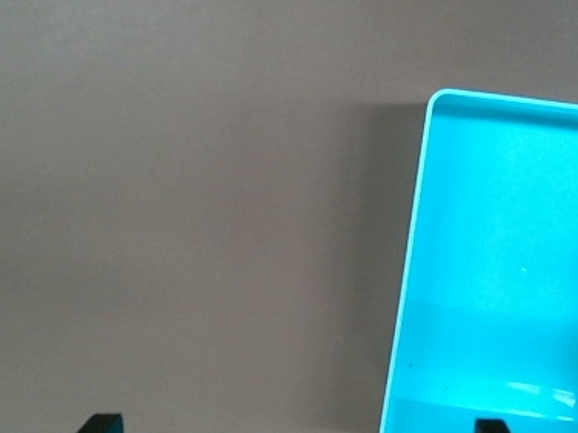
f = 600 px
how far is the turquoise bin at (566, 232) in front of gripper along the direction its pointing
Answer in a sentence.
Along the tool axis, the turquoise bin at (566, 232) sits beyond the tool tip by 37.2cm.

In which direction and by how much should the end effector translate sideways to align with the turquoise bin at (566, 232)? Answer in a sentence.
The TCP must translate sideways to align with the turquoise bin at (566, 232), by 21.6cm to the right.

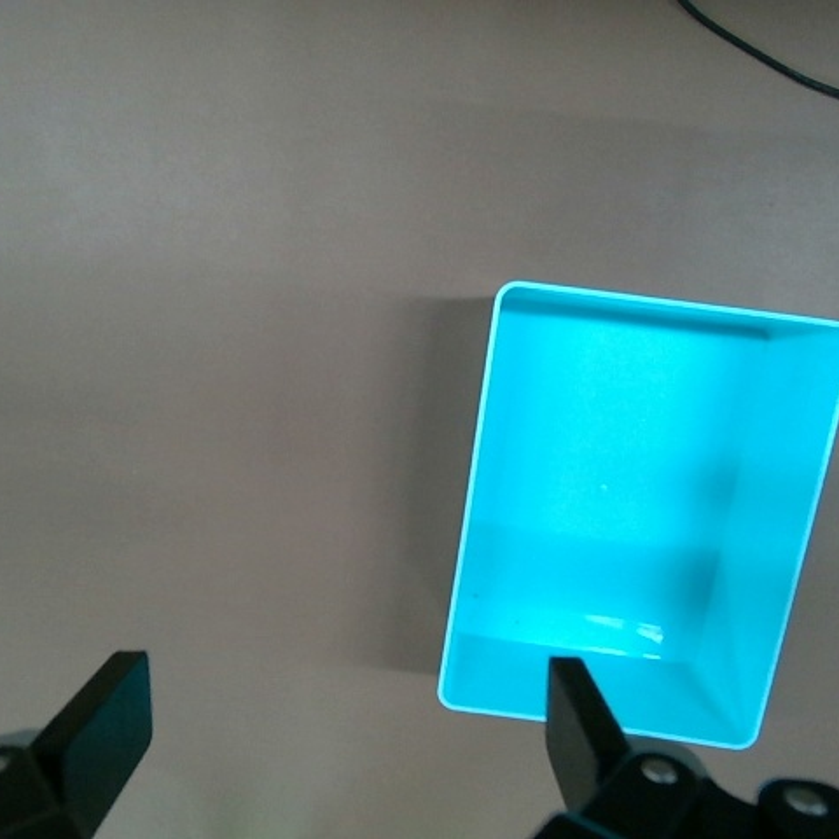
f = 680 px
how far is the turquoise bin at (652, 444) in front of gripper along the direction its pointing
Answer in a sentence.
Along the tool axis, the turquoise bin at (652, 444) sits beyond the tool tip by 37.2cm.

In which direction and by how much should the end effector translate sideways to align with the turquoise bin at (652, 444)? Answer in a sentence.
The TCP must translate sideways to align with the turquoise bin at (652, 444), by 21.5cm to the right.

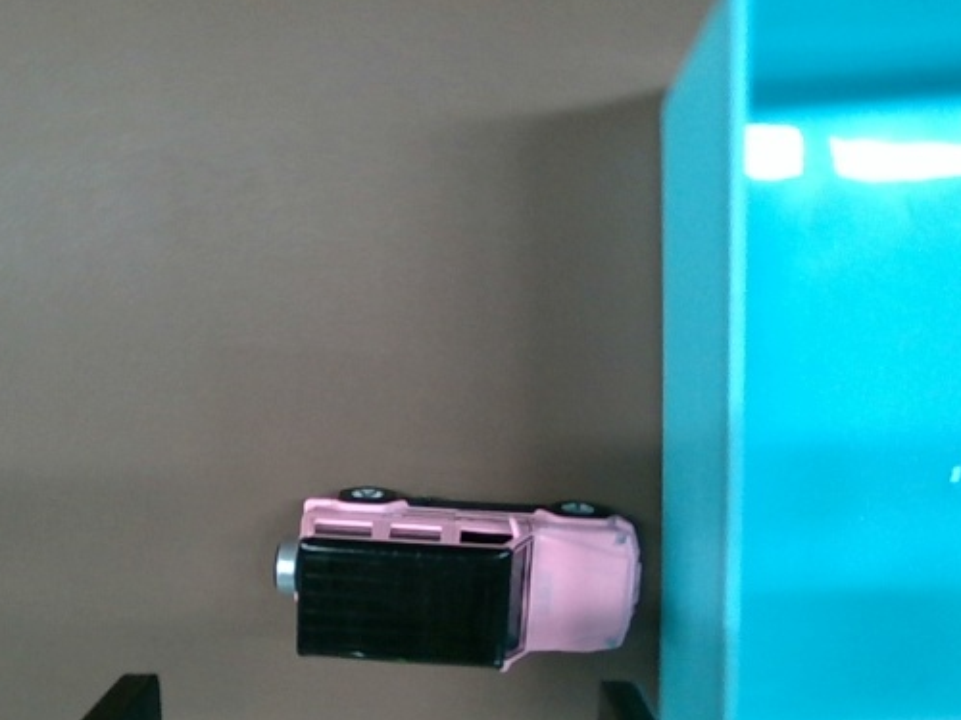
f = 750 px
how far is the pink jeep toy at (394, 578) in front of gripper along the direction its pointing
Answer in a sentence.
Along the tool axis, the pink jeep toy at (394, 578) sits beyond the tool tip by 6.2cm.

In which direction and by how much should the end effector translate sideways to align with the turquoise bin at (856, 123)? Answer in a sentence.
The TCP must translate sideways to align with the turquoise bin at (856, 123), by 15.0cm to the right.

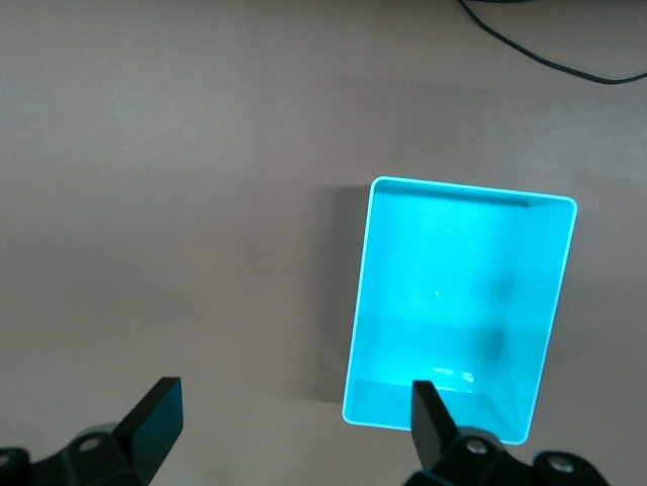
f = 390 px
how far is the turquoise bin at (463, 262) in front of gripper along the direction its pointing
Answer in a sentence.
Along the tool axis, the turquoise bin at (463, 262) sits beyond the tool tip by 37.5cm.

In which direction and by how much should the end effector translate sideways to align with the turquoise bin at (463, 262)? Answer in a sentence.
The TCP must translate sideways to align with the turquoise bin at (463, 262), by 20.4cm to the right.

